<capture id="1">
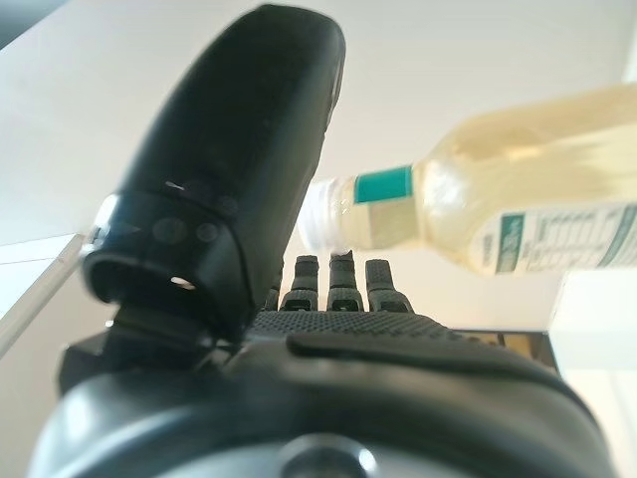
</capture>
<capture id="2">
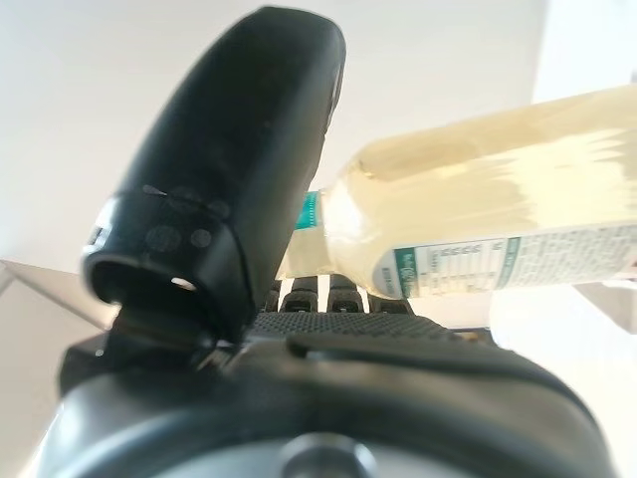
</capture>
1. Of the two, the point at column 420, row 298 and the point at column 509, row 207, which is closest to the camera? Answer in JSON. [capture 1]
{"answer": "point at column 509, row 207"}
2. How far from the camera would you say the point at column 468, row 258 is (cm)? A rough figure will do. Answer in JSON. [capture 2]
{"answer_cm": 9}
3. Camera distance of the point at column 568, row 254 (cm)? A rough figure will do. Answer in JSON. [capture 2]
{"answer_cm": 8}
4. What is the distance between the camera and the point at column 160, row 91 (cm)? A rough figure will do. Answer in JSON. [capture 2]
{"answer_cm": 28}
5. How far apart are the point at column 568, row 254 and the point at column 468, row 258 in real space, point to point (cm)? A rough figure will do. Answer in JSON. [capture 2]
{"answer_cm": 3}
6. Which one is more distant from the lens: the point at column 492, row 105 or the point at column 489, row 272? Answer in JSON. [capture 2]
{"answer": "point at column 492, row 105"}
